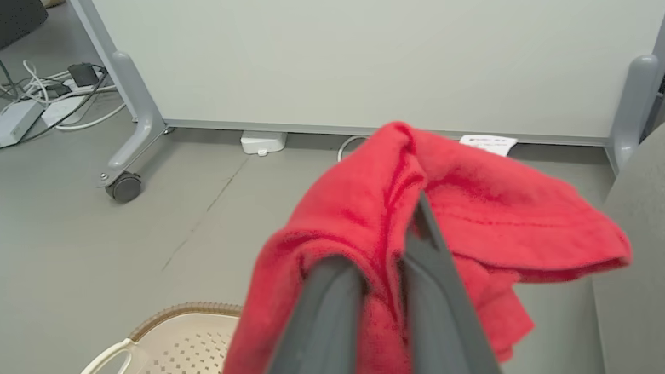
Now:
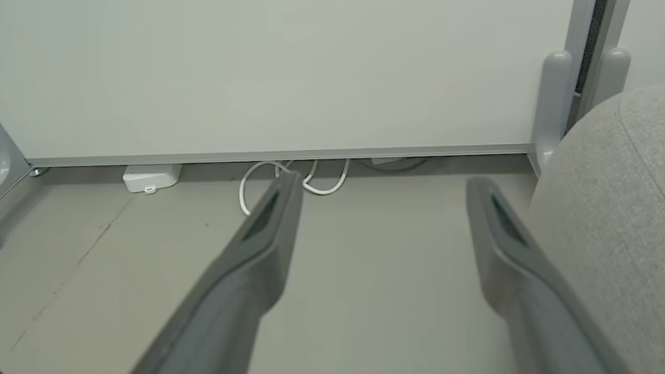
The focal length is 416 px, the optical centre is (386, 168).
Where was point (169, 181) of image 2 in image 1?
[278, 146]
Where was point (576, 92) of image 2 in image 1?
[659, 92]
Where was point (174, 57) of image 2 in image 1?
[299, 42]
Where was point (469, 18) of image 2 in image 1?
[564, 21]
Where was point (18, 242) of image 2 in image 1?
[156, 187]
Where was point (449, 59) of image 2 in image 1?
[540, 56]
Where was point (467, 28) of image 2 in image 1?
[561, 30]
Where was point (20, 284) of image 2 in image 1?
[162, 221]
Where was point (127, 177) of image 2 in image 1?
[244, 140]
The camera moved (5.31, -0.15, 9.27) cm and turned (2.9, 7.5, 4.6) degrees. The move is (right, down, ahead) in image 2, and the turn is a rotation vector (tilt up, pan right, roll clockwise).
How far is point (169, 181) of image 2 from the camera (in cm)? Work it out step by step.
Same point in image 1: (278, 146)
Lens distortion: small
With the camera's turn undone = (278, 146) rotated by (-2.9, -7.5, -4.6) degrees = (217, 178)
Parallax in x = 217 − 169 = 48 px
Pixels from centre = 217 − 386 = -169 px
Depth = (focal length × move right − pixels from centre × move ahead) / parallax = (416 × 5.31 − (-169) × 9.27) / 48 = (2208.96 − (-1566.63)) / 48 = 3775.59 / 48 = 78.7 cm
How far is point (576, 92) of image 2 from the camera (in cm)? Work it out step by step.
Same point in image 1: (659, 92)
Lens distortion: small
With the camera's turn undone = (659, 92) rotated by (-2.9, -7.5, -4.6) degrees = (580, 100)
Parallax in y = 100 − 92 = 8 px, too small to triangulate
Estimated depth ≈ 62.3 cm
